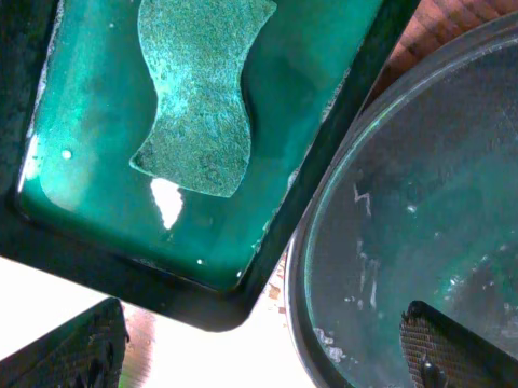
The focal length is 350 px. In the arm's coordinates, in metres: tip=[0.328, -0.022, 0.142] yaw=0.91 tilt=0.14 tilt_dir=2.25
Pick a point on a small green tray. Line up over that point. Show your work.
Small green tray: at (3, 129)
Where the gripper would land: (256, 173)
Gap right in the image: about -0.149 m
Gap up in the image: about 0.032 m
Image right, in the arm's axes = (cos(yaw), sin(yaw)) = (cos(0.91), sin(0.91)) = (0.614, 0.790)
Image up, in the arm's axes = (-sin(yaw), cos(yaw)) = (-0.790, 0.614)
Move = gap right * image right + gap up * image up = -0.149 * (0.614, 0.790) + 0.032 * (-0.790, 0.614) = (-0.117, -0.098) m
Goal = tip + move = (0.328, -0.022) + (-0.117, -0.098) = (0.211, -0.120) m
Distance to move = sqrt((-0.117)^2 + (-0.098)^2) = 0.153 m
Lined up before the move (within 0.02 m)? 0.153 >= 0.02, so no
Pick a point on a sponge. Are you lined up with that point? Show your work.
Sponge: at (202, 98)
Where the gripper would land: (256, 173)
Gap right in the image: about -0.031 m
Gap up in the image: about 0.050 m
Image right, in the arm's axes = (cos(yaw), sin(yaw)) = (cos(0.91), sin(0.91)) = (0.614, 0.790)
Image up, in the arm's axes = (-sin(yaw), cos(yaw)) = (-0.790, 0.614)
Move = gap right * image right + gap up * image up = -0.031 * (0.614, 0.790) + 0.050 * (-0.790, 0.614) = (-0.059, 0.006) m
Goal = tip + move = (0.328, -0.022) + (-0.059, 0.006) = (0.269, -0.016) m
Distance to move = sqrt((-0.059)^2 + 0.006^2) = 0.059 m
Lined up (within 0.02 m)? 0.059 >= 0.02, so no
